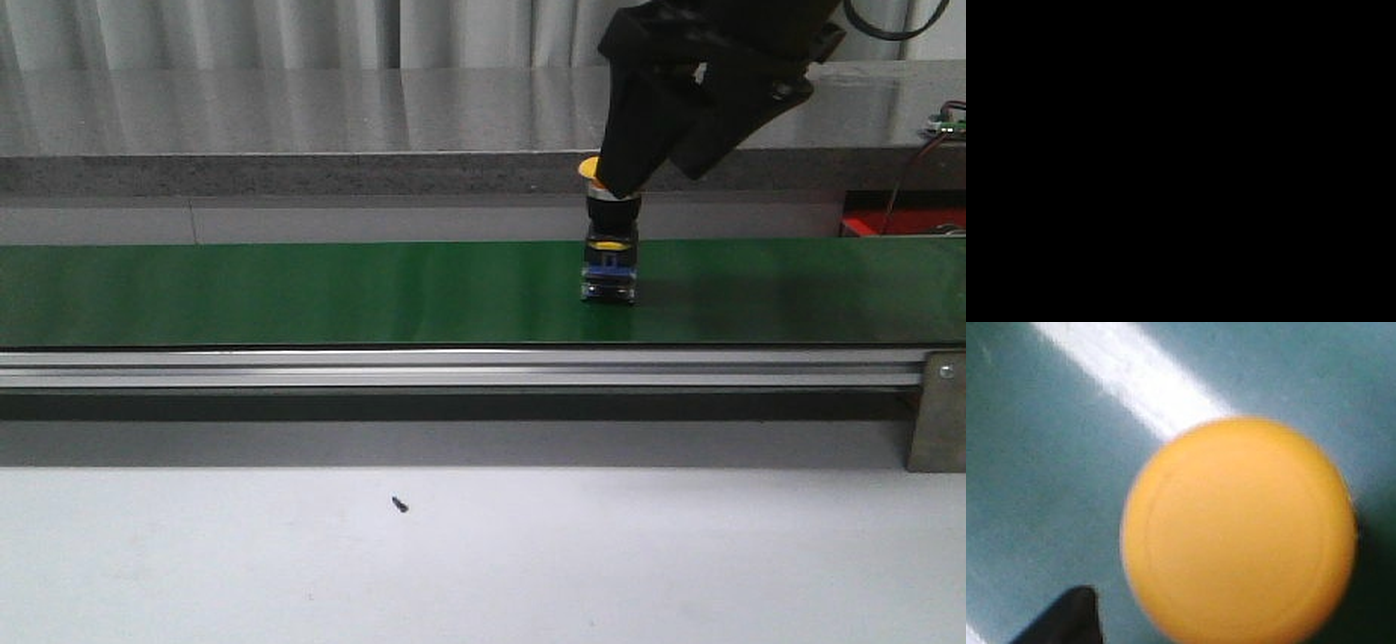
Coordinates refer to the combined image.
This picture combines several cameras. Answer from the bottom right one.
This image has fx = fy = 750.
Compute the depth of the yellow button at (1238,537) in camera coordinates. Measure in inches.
The camera is 4.7 in from the yellow button at (1238,537).
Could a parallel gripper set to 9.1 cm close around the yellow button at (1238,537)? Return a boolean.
True
